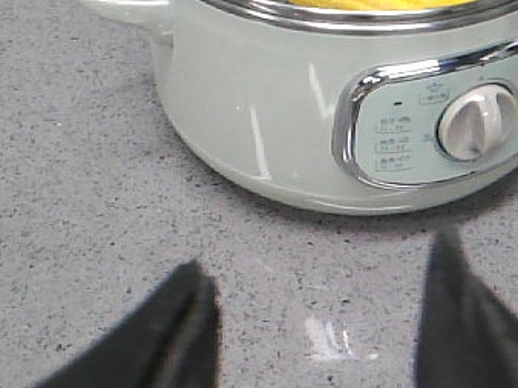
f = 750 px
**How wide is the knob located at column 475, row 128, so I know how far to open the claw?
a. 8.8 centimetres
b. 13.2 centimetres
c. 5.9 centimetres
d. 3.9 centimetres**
d

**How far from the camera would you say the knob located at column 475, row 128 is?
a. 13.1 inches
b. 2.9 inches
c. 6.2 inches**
a

